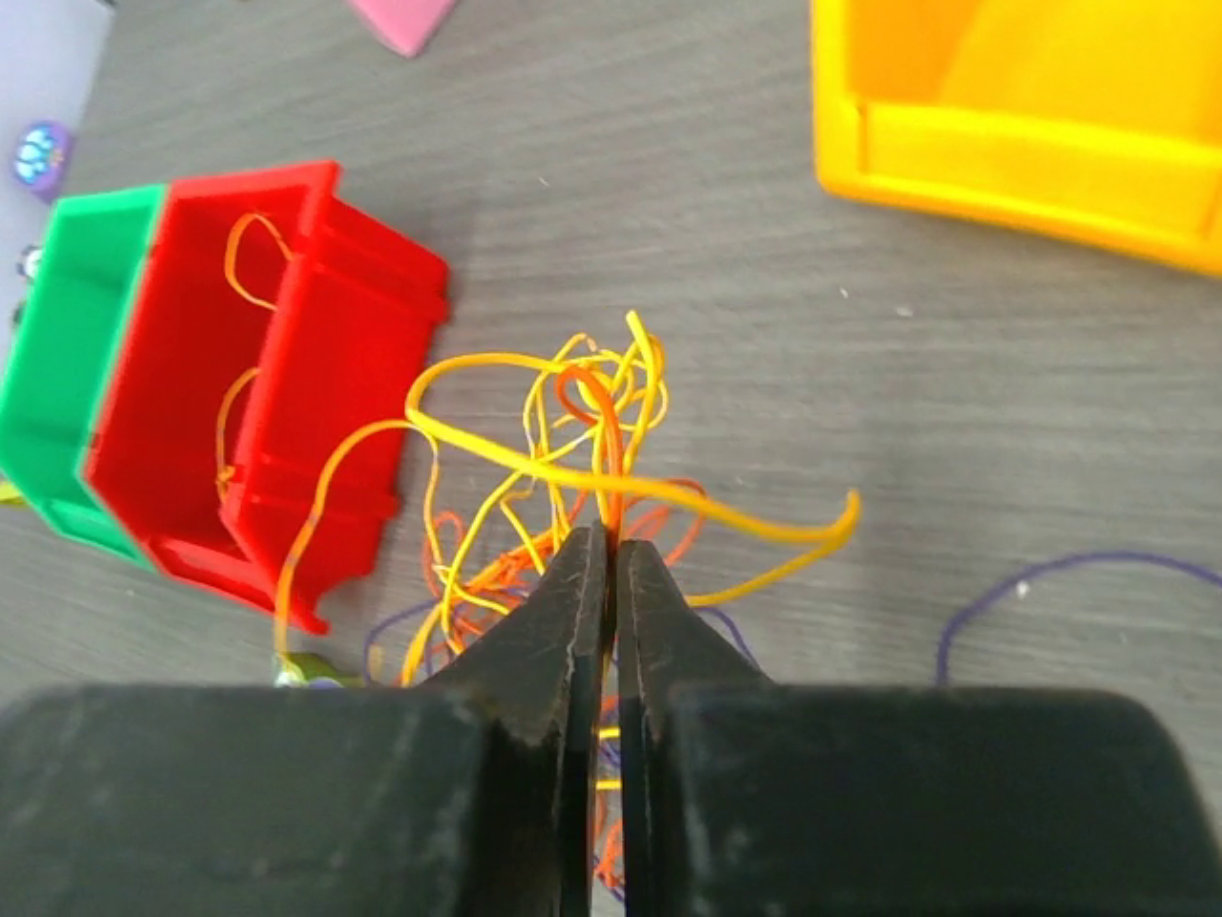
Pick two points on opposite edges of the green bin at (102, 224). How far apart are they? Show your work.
Physical span ≈ 18.1 cm
Edge pixels: (64, 535), (80, 198)
Apparent span = √((80 − 64)² + (535 − 198)²) = 337 px
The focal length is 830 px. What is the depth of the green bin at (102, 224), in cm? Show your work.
Depth = focal length × physical span / apparent span = 830 × 18.1 / 337 = 44.6 cm
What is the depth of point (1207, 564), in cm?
20.2
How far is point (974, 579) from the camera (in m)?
0.230
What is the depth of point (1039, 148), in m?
0.203
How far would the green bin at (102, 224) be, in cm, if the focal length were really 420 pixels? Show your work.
Depth = focal length × physical span / apparent span = 420 × 18.1 / 337 = 22.6 cm
